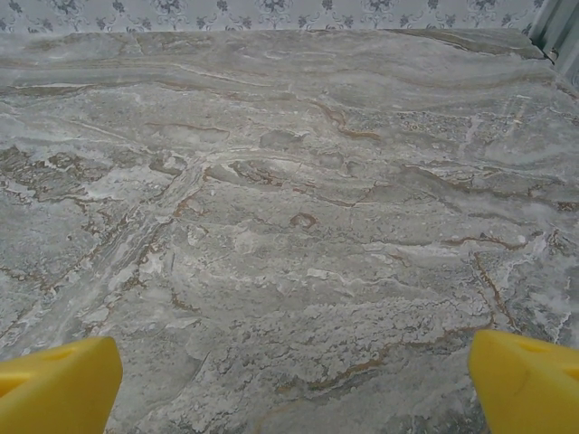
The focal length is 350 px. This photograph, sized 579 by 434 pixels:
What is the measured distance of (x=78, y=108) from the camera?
28.8 cm

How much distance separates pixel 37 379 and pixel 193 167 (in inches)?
7.25

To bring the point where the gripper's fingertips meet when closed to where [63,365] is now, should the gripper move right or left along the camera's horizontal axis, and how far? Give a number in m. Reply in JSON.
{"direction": "left", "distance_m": 0.049}

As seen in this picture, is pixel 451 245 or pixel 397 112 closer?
pixel 451 245

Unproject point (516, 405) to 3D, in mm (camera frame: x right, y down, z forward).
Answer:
(49, 41, 76)

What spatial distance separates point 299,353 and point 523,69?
33.0cm

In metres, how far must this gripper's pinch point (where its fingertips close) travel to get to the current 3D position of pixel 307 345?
0.073

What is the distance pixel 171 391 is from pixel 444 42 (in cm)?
38.6

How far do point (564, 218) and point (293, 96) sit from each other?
209 millimetres

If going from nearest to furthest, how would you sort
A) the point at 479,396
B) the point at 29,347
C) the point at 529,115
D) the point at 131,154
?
the point at 479,396 < the point at 29,347 < the point at 131,154 < the point at 529,115

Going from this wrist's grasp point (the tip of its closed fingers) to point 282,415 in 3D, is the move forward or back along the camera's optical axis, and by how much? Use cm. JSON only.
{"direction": "forward", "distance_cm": 5.1}

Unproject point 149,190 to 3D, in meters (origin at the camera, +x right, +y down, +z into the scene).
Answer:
(-0.091, -0.017, 0.227)

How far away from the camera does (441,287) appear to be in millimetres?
181

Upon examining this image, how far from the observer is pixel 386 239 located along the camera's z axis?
0.200 meters

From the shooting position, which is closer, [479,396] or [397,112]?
[479,396]

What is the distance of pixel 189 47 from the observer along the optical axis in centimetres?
35.4

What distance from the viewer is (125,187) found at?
0.229 m

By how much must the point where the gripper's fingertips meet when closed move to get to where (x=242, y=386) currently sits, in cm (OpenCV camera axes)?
(-2.2, 3.8, 5.8)

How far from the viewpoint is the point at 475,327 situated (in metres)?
0.166

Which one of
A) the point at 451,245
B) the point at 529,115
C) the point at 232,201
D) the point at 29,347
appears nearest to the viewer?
the point at 29,347

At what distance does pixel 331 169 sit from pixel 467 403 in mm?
150

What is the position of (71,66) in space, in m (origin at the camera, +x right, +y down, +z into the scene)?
(-0.208, -0.144, 0.333)

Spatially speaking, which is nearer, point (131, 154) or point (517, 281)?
point (517, 281)

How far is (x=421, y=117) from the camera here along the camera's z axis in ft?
0.898

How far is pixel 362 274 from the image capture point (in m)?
0.186

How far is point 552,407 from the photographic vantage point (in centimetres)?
6.6

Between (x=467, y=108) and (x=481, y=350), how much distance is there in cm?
24.6
